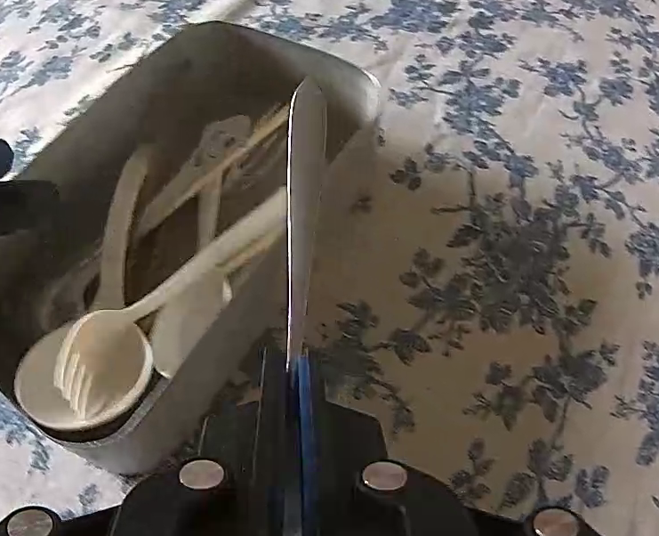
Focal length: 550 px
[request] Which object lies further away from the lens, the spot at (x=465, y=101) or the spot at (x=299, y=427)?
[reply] Of the spot at (x=465, y=101) and the spot at (x=299, y=427), the more remote from the camera is the spot at (x=465, y=101).
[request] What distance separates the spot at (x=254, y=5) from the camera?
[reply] The spot at (x=254, y=5) lies at roughly 36.5 cm from the camera.
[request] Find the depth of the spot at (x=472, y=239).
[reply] Along the camera's viewing axis, the spot at (x=472, y=239) is 26.4 cm out.
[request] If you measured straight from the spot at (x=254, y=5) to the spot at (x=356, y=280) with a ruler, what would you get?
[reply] The straight-line distance between the spot at (x=254, y=5) and the spot at (x=356, y=280) is 23.5 cm.
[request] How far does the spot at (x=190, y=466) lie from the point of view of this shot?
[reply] Along the camera's viewing axis, the spot at (x=190, y=466) is 8.2 cm out.
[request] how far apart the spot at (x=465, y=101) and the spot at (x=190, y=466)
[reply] As the crow flies, the spot at (x=465, y=101) to the spot at (x=190, y=466) is 28.6 cm.
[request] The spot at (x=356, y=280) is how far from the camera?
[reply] Along the camera's viewing axis, the spot at (x=356, y=280) is 25.2 cm out.
